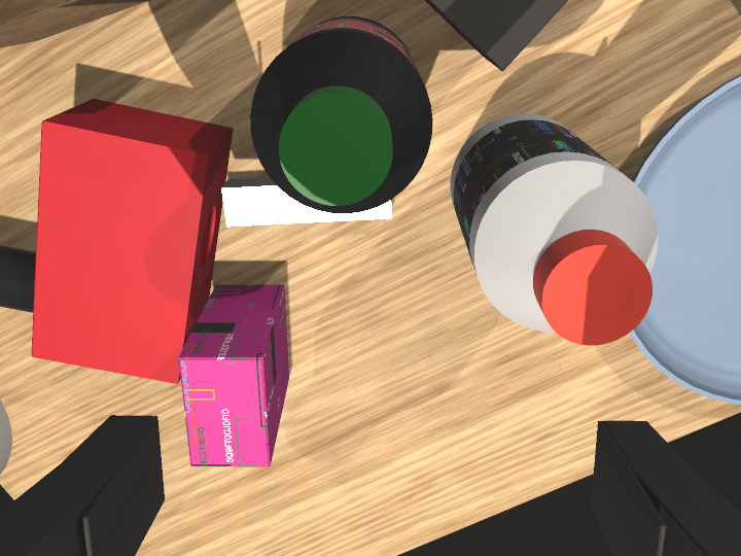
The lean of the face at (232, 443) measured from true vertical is 90 deg.
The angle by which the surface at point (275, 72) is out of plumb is 34 deg.
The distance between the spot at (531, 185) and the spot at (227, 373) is 5in.
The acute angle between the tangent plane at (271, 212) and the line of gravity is 90 deg.
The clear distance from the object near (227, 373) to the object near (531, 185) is 3in.
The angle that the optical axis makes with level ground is 68 deg.
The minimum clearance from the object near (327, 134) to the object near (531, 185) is 1in.
